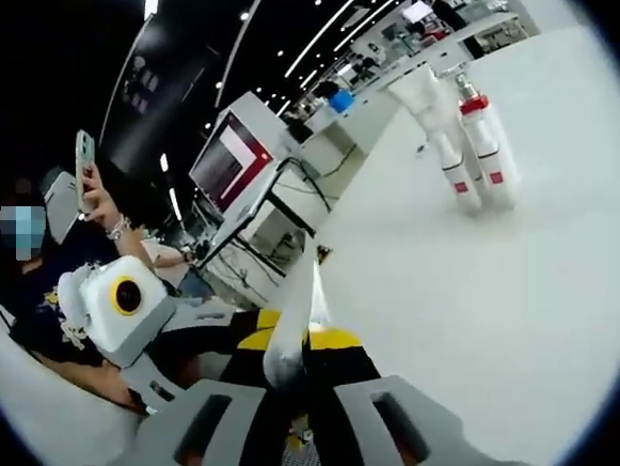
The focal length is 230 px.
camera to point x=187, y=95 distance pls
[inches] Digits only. 19.4
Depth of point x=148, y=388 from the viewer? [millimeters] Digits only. 92
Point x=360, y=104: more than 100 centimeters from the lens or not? Yes
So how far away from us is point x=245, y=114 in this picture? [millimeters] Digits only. 4238
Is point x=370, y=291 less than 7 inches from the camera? No
